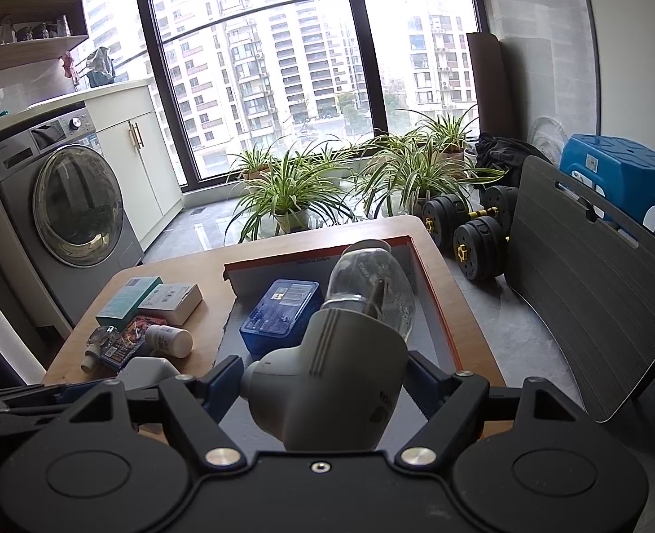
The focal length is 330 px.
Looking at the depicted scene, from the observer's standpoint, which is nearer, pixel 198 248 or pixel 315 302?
pixel 315 302

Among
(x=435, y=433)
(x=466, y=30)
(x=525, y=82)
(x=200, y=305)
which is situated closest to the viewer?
(x=435, y=433)

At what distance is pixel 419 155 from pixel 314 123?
2.734 feet

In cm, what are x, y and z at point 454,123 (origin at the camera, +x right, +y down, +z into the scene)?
(64.2, -72.8, 151.0)

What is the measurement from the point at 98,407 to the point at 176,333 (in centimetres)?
28.1

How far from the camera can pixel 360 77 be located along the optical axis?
5.380ft

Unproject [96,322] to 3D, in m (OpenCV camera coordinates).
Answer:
(-0.367, 0.085, 0.435)

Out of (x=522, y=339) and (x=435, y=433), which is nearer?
(x=435, y=433)

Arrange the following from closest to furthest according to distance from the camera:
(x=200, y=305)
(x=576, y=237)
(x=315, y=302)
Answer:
(x=315, y=302) < (x=200, y=305) < (x=576, y=237)

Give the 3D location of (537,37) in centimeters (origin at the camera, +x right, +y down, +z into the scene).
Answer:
(90.6, -99.8, 97.3)

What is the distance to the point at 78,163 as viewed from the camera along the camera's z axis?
992 mm

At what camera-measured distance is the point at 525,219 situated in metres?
0.76

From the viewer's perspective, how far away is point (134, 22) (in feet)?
4.52

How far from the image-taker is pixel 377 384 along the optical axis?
0.10m

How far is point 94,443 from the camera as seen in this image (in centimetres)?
4.9

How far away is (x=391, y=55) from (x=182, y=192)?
1502 mm

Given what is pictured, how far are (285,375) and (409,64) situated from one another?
192.0 cm

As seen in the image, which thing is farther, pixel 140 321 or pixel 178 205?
pixel 178 205

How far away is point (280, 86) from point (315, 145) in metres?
0.41

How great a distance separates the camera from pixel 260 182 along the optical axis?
141.1 centimetres

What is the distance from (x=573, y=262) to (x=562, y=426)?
0.70 m

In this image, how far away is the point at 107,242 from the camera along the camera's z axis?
1130 mm

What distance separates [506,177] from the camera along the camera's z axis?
3.643ft
